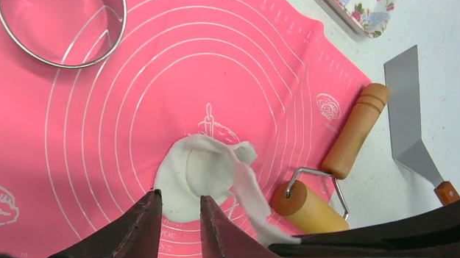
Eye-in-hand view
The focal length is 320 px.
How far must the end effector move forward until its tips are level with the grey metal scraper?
Something like 22.0 cm.
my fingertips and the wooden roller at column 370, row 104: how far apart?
That's about 29.6 cm.
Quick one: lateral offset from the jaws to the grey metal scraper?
Probably 31.5 cm to the right.
